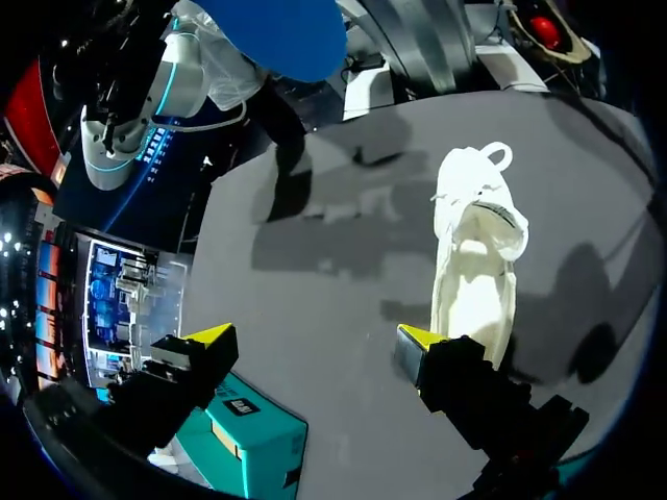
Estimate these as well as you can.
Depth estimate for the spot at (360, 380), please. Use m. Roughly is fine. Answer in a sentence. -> From where the picture was taken, the spot at (360, 380) is about 0.28 meters away.
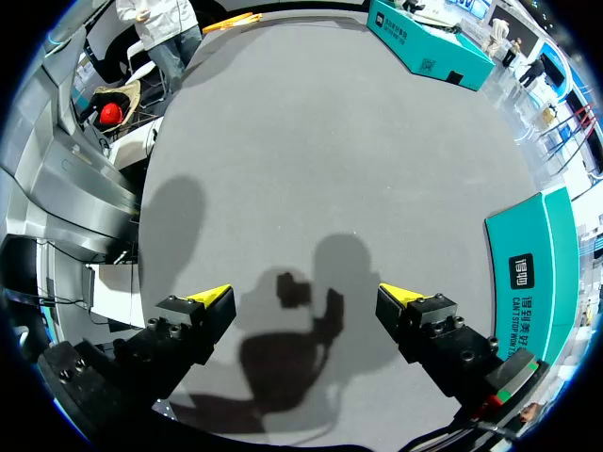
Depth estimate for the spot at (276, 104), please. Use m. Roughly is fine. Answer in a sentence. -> From where the picture was taken, the spot at (276, 104) is about 0.33 meters away.
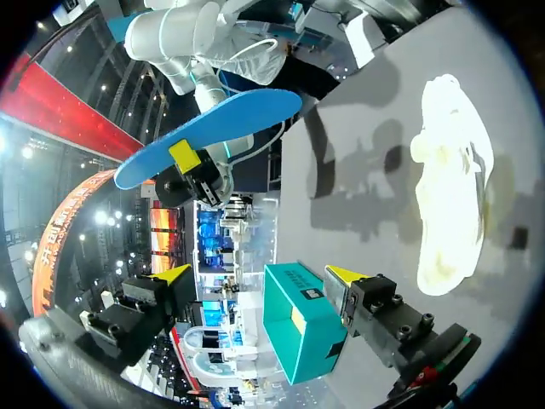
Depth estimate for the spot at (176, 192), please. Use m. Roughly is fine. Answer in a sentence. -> From where the picture was taken, the spot at (176, 192) is about 0.26 meters away.
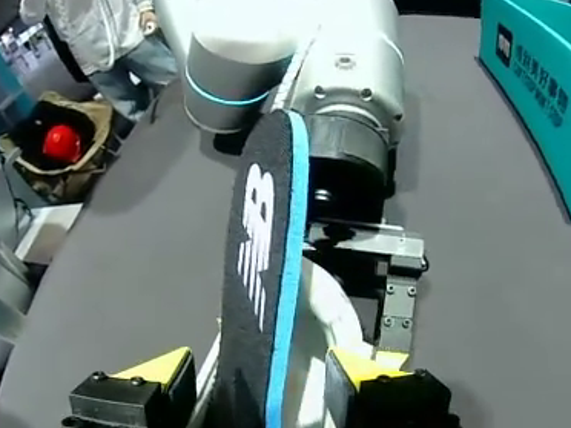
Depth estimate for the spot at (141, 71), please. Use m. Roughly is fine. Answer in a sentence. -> From where the picture was taken, the spot at (141, 71) is about 1.25 meters away.
